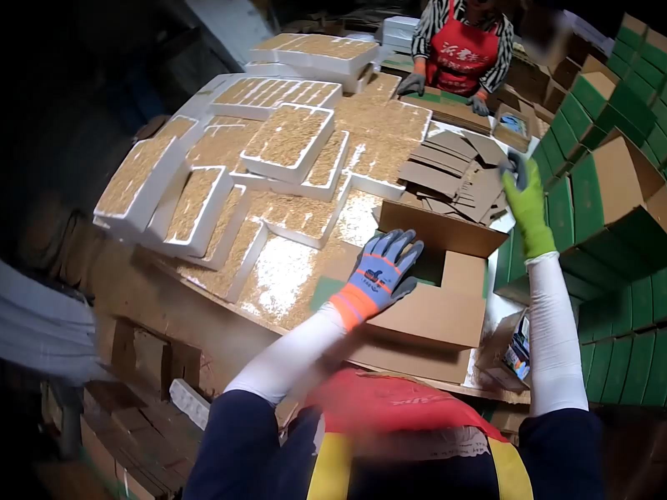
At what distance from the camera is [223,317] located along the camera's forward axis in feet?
5.763

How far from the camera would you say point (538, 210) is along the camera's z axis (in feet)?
0.960

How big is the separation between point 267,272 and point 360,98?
77.5cm

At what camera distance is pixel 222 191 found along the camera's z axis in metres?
0.621

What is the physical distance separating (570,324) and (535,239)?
0.139 metres

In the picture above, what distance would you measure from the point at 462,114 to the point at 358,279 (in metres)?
0.966

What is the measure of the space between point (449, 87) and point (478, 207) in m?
0.825

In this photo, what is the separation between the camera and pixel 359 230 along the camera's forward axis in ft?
2.464

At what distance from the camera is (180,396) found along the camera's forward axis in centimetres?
91.9

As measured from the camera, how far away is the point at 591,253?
12.45 inches

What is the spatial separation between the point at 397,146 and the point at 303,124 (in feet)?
1.088

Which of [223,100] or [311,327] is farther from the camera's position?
[223,100]

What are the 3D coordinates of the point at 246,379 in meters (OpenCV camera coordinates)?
(-0.126, 0.180, 0.312)

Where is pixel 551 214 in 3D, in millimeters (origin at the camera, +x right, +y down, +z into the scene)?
(496, -83, 423)

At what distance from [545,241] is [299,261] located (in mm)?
604

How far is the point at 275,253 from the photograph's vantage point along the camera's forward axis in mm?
741

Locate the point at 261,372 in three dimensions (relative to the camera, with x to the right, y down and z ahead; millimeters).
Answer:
(-106, 174, 325)

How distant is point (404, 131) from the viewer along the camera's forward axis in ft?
2.693

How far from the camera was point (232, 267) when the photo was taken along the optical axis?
64.8 cm
